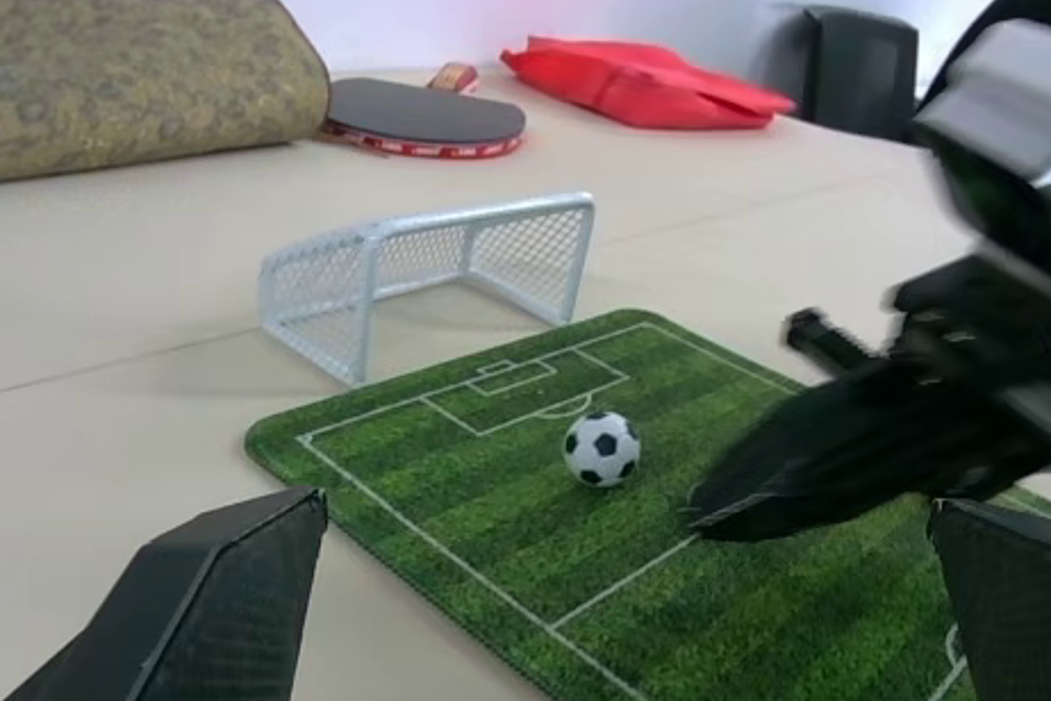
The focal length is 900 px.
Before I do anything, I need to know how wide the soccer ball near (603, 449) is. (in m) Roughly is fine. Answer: 0.02 metres
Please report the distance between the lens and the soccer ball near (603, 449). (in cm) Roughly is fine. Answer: 26 centimetres
